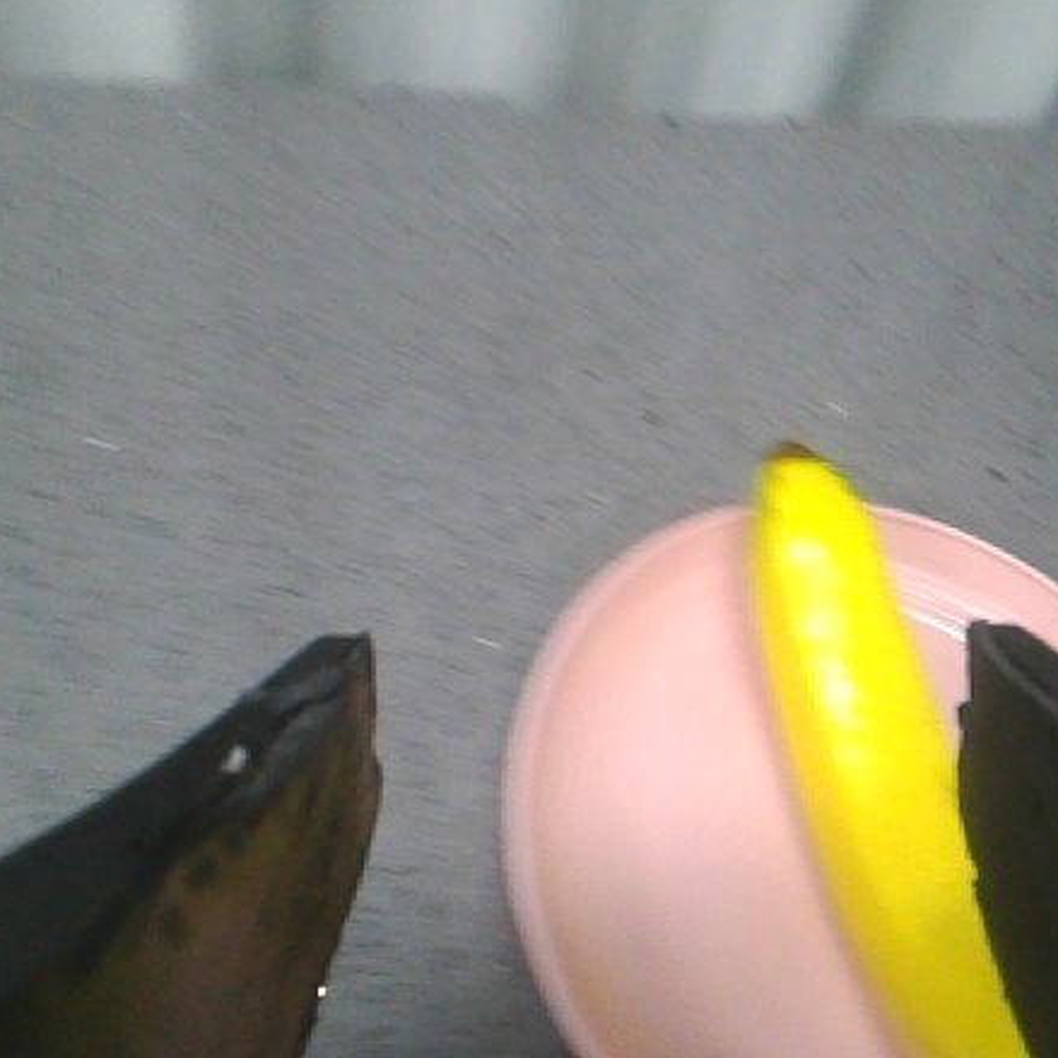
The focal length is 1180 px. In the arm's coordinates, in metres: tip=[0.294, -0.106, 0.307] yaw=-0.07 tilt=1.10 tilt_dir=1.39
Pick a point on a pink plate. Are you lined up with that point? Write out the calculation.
Pink plate: at (678, 931)
Where the gripper would land, going straight down: below the picture
Gap right in the picture ≈ 0.054 m
Gap up in the picture ≈ 0.052 m
Picture right, in the arm's axes = (cos(yaw), sin(yaw)) = (cos(-0.07), sin(-0.07)) = (0.998, -0.070)
Picture up, in the arm's axes = (-sin(yaw), cos(yaw)) = (0.070, 0.998)
Move = gap right * picture right + gap up * picture up = 0.054 * (0.998, -0.070) + 0.052 * (0.070, 0.998) = (0.058, 0.048) m
New position = tip + move = (0.294, -0.106) + (0.058, 0.048) = (0.352, -0.058) m
Distance to move = sqrt(0.058^2 + 0.048^2) = 0.075 m
Lined up (within 0.02 m)? 0.075 >= 0.02, so no
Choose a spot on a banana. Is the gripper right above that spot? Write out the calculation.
Banana: at (866, 738)
Where the gripper would land, going straight down: below the picture
Gap right in the picture ≈ 0.088 m
Gap up in the picture ≈ 0.085 m
Picture right, in the arm's axes = (cos(yaw), sin(yaw)) = (cos(-0.07), sin(-0.07)) = (0.998, -0.070)
Picture up, in the arm's axes = (-sin(yaw), cos(yaw)) = (0.070, 0.998)
Move = gap right * picture right + gap up * picture up = 0.088 * (0.998, -0.070) + 0.085 * (0.070, 0.998) = (0.094, 0.079) m
New position = tip + move = (0.294, -0.106) + (0.094, 0.079) = (0.388, -0.027) m
Distance to move = sqrt(0.094^2 + 0.079^2) = 0.123 m
Lined up (within 0.02 m)? 0.123 >= 0.02, so no
